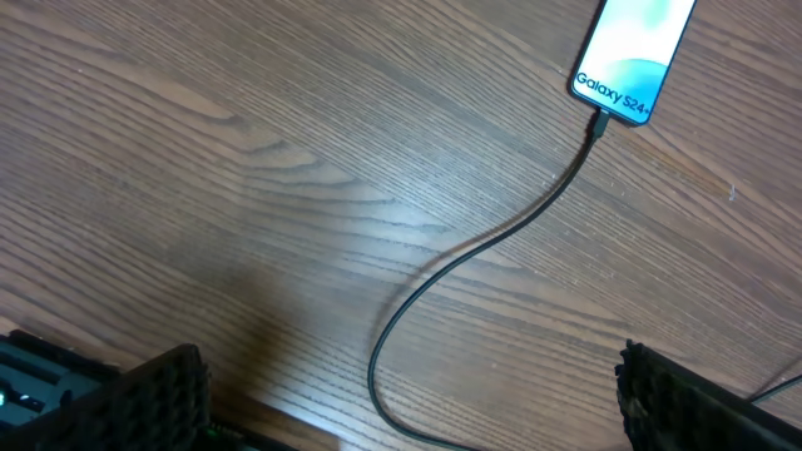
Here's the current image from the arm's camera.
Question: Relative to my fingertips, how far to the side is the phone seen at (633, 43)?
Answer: From here, 7.6 inches right.

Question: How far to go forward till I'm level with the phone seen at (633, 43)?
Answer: I'd say 11.8 inches.

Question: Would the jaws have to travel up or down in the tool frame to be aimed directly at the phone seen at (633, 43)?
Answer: Shift up.

